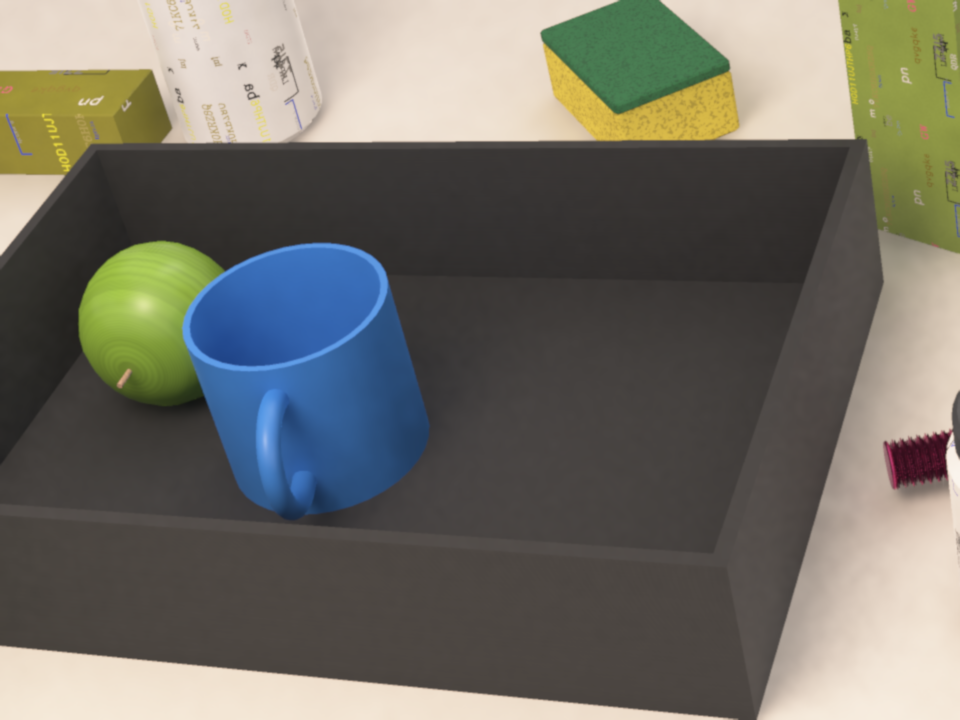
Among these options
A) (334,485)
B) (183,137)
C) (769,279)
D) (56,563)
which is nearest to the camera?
(56,563)

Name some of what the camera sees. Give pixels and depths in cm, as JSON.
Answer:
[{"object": "sponge", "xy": [640, 74], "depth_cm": 103.5}]

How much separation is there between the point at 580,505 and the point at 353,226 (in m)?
0.218

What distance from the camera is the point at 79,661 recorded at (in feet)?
2.758

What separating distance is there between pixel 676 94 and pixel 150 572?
15.05 inches

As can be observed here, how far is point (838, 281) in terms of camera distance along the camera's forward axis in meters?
0.841

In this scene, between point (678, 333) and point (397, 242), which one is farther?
point (397, 242)

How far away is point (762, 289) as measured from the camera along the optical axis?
937 millimetres

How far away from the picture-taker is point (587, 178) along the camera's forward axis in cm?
93.5

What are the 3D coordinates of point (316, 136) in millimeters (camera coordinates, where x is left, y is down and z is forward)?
(89, -121, 1137)

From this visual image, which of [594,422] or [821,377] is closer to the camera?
[821,377]

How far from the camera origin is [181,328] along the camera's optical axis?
36.00 inches

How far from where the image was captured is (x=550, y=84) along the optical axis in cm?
112.8

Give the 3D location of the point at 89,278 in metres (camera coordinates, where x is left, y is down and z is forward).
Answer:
(0.189, -0.039, 1.016)

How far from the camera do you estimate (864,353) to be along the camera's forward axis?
89.1 cm

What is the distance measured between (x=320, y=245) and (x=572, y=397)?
12.6 cm

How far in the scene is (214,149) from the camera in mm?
994

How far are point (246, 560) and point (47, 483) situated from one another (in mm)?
194
